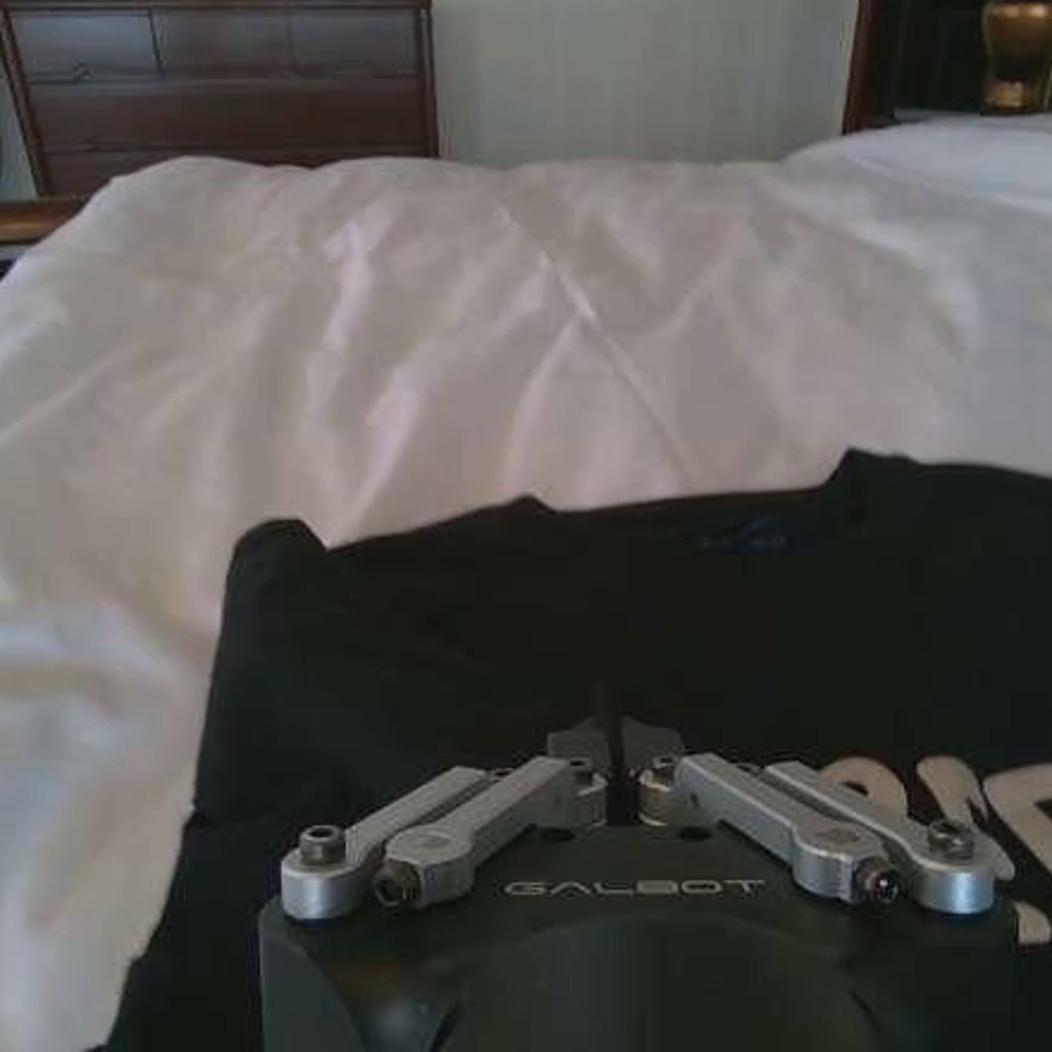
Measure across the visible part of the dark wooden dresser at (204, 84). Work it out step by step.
Physical size ≈ 113.6 cm
Edges: (15, 94), (432, 73)
Size in pixels = sqrt((432 - 15)^2 + (94 - 73)^2) = 418 px
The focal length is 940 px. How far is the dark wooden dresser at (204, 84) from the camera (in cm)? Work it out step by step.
Distance = focal length * physical size / size in pixels = 940 * 113.6 / 418 = 255.5 cm
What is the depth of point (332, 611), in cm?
31.1
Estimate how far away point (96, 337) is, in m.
0.645
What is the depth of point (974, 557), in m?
0.402
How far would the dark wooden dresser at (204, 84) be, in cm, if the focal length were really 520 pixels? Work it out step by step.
Distance = focal length * physical size / size in pixels = 520 * 113.6 / 418 = 141.3 cm
